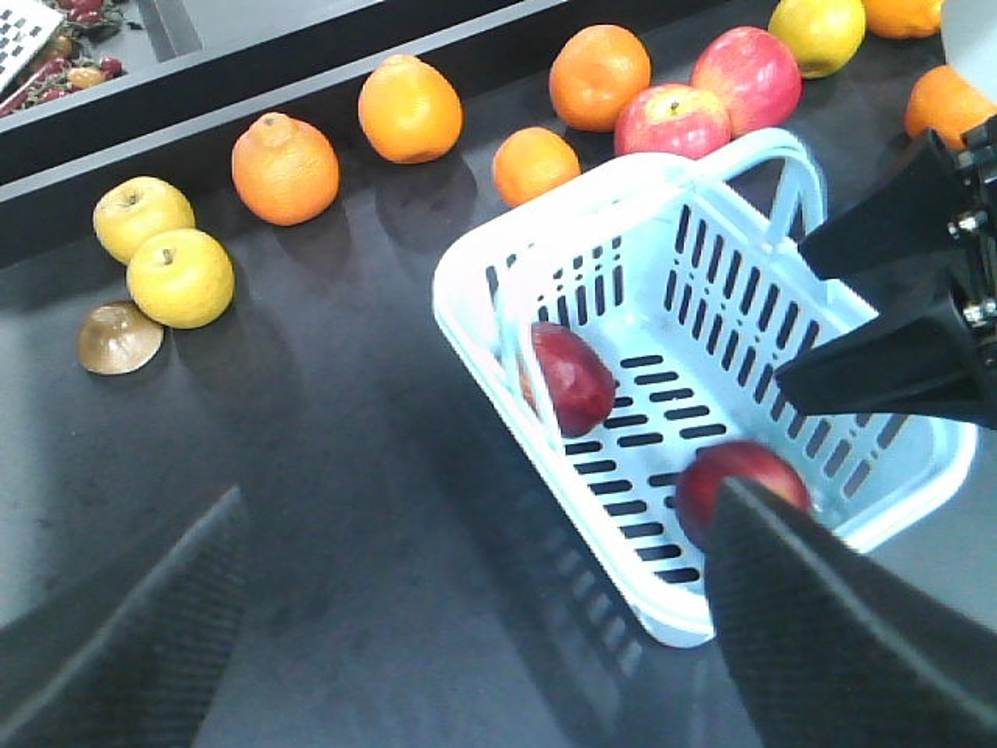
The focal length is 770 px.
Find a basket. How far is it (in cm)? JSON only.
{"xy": [468, 295], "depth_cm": 48.5}
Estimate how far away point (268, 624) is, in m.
0.51
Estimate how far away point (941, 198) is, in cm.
30.5
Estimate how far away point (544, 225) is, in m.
0.49
